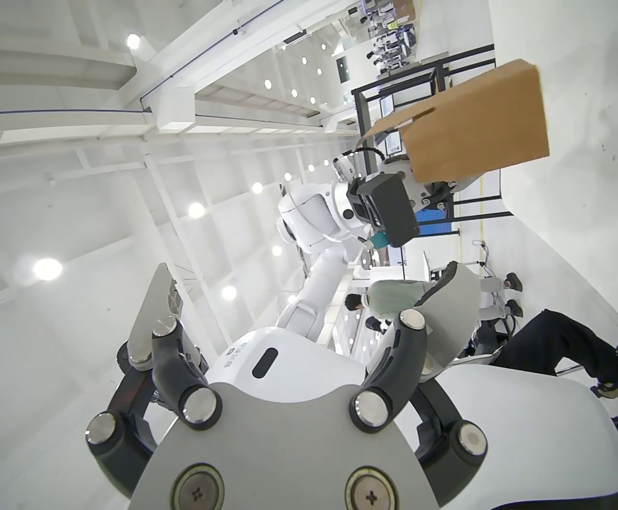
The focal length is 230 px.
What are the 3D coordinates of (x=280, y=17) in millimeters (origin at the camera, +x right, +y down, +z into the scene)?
(-75, -3140, 2876)

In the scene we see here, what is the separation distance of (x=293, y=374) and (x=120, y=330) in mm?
4330

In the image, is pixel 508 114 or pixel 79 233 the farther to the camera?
pixel 79 233

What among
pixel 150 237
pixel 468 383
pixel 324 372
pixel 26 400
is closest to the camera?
pixel 468 383

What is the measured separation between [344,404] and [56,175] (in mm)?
4976

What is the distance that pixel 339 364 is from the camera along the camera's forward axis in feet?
1.385

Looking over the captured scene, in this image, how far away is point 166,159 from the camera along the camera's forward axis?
4.452 meters

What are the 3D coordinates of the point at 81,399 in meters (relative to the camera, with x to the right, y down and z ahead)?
(-2.884, 2.056, 3.237)

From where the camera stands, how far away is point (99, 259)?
143.36 inches

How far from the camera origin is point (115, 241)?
12.621ft

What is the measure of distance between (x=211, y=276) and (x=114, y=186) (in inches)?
90.52

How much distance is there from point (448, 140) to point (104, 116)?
5029 mm

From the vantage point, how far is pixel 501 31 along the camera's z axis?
0.354 m

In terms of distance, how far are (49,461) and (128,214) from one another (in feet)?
11.874

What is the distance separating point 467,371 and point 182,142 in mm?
5639

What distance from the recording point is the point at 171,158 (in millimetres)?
4526

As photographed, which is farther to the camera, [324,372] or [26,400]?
[26,400]

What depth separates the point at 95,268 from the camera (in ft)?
11.812

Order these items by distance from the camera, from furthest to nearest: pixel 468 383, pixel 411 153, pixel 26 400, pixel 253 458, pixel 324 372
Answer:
1. pixel 26 400
2. pixel 324 372
3. pixel 468 383
4. pixel 411 153
5. pixel 253 458

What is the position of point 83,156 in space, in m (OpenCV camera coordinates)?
(-3.249, -1.577, 3.665)

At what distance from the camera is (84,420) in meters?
3.197

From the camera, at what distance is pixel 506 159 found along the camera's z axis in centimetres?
19.9

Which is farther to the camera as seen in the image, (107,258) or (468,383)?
(107,258)
